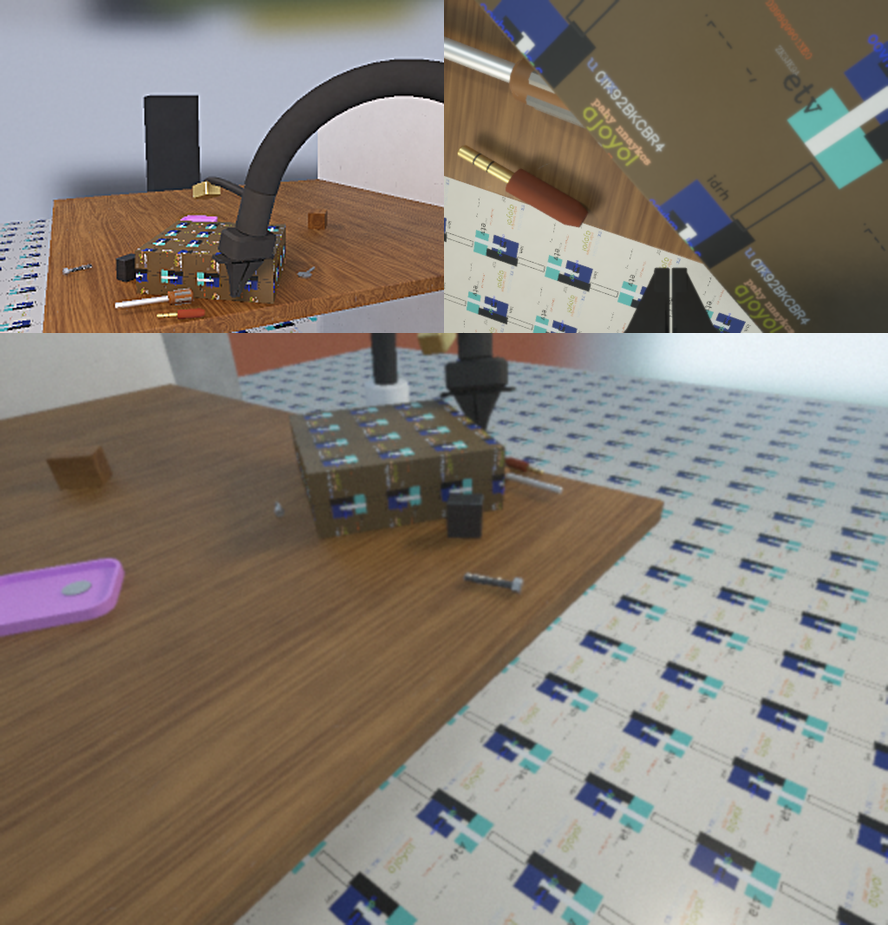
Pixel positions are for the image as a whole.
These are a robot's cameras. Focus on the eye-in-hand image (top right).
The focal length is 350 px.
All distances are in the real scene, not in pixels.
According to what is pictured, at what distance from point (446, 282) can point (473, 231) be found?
26.4 cm

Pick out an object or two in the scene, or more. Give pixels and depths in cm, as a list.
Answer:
- plug (531, 189): 16.8 cm
- screwdriver (517, 76): 14.3 cm

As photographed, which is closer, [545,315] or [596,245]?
[596,245]

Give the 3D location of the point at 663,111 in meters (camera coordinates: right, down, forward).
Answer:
(-0.001, -0.013, 0.084)

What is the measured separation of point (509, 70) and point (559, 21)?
79 mm

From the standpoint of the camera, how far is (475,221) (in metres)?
1.18

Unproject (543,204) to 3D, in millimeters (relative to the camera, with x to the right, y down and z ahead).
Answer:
(-59, 18, 168)

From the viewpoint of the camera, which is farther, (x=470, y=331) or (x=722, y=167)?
(x=470, y=331)

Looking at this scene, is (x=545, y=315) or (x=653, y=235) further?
(x=545, y=315)

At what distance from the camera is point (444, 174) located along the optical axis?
7.37 inches

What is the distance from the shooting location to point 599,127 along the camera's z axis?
0.09m

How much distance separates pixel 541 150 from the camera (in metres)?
0.17

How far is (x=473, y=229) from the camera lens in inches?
47.03

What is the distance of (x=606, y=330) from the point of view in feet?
4.07

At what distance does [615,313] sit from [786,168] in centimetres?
125.4

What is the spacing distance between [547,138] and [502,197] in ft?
3.55

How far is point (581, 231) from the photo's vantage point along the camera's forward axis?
1.14 m

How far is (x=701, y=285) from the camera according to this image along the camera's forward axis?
1.13 metres
